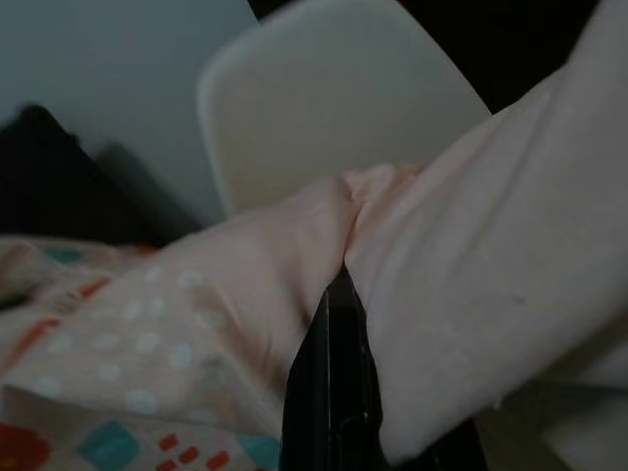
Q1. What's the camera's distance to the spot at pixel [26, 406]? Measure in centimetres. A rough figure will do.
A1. around 12 centimetres

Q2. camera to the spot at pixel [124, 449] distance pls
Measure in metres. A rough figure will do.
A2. around 0.12 metres

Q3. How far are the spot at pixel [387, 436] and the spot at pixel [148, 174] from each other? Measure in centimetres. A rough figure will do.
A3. around 86 centimetres

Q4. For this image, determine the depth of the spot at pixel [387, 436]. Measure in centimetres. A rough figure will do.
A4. around 7 centimetres

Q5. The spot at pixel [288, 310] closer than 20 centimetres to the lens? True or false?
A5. true

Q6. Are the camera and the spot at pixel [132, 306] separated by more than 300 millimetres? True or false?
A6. false

